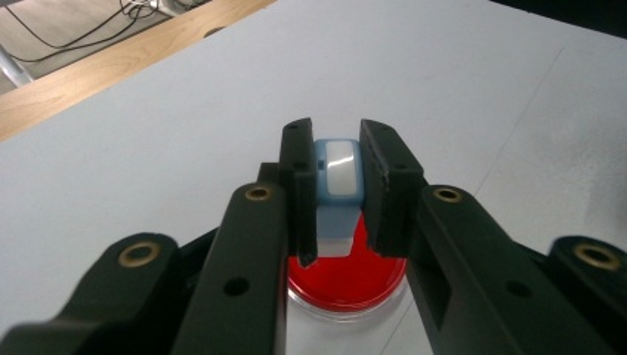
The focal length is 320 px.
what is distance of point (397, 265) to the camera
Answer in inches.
6.8

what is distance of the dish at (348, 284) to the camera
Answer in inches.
6.5

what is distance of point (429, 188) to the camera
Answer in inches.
3.2

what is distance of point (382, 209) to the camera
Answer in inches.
3.4

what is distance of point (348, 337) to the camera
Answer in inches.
6.4

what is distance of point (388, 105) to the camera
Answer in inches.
10.7

